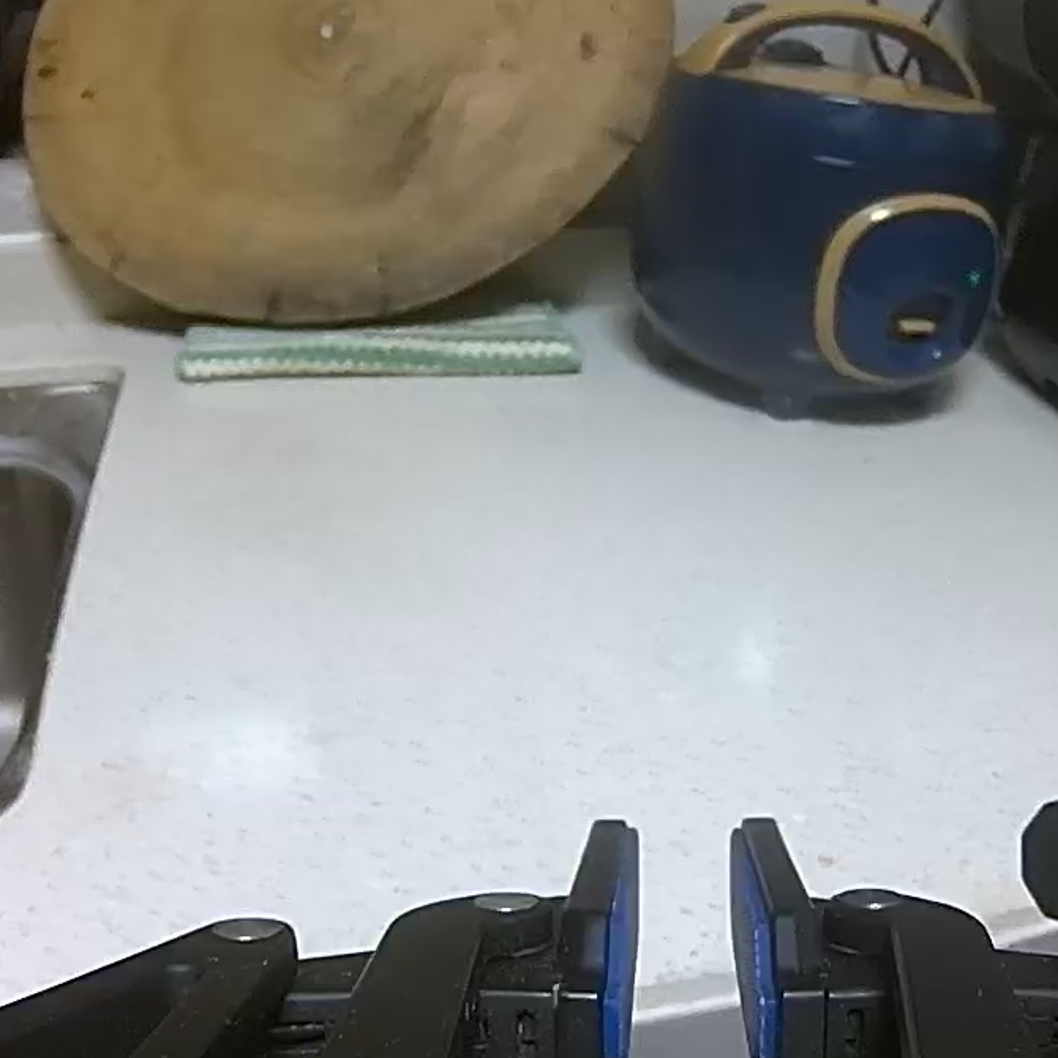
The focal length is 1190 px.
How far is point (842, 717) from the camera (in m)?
0.427
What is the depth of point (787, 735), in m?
0.416
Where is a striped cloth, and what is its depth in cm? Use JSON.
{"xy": [512, 341], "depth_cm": 68.6}
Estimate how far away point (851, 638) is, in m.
0.475
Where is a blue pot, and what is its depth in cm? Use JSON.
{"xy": [820, 213], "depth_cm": 58.5}
